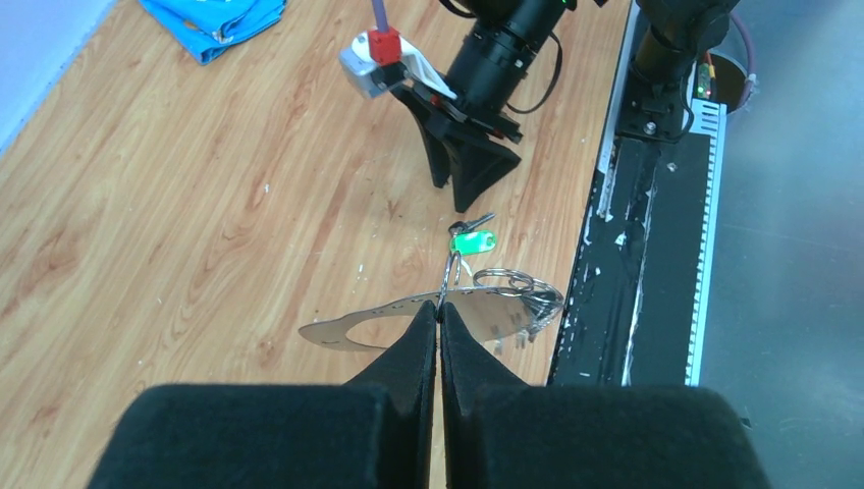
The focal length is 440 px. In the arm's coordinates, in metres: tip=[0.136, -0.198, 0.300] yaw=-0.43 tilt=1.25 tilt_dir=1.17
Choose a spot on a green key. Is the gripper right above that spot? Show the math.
Green key: pixel (472, 243)
Going straight down, the gripper lands at: (463, 381)
Error right in the picture ≈ 0.008 m
Error up in the picture ≈ 0.140 m
Picture right, in the arm's axes = (cos(yaw), sin(yaw)) = (cos(-0.43), sin(-0.43)) = (0.909, -0.417)
Picture up, in the arm's axes = (-sin(yaw), cos(yaw)) = (0.417, 0.909)
Move = error right × picture right + error up × picture up = 0.008 × (0.909, -0.417) + 0.140 × (0.417, 0.909) = (0.066, 0.124) m
New position = tip + move = (0.136, -0.198) + (0.066, 0.124) = (0.202, -0.074) m
Distance to move = √(0.066² + 0.124²) = 0.140 m
Lined up (within 0.02 m)? 0.140 ≥ 0.02, so no
